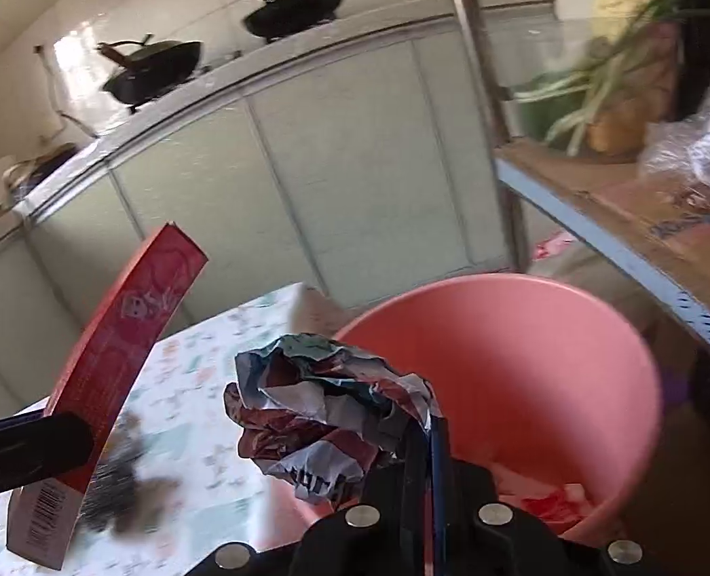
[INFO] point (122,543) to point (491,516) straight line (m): 0.28
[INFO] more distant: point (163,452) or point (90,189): point (90,189)
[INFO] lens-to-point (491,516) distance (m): 0.07
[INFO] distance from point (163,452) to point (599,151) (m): 0.48
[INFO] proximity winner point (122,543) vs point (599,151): point (122,543)
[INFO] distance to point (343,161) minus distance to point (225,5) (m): -0.22
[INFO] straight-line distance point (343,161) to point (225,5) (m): 0.86
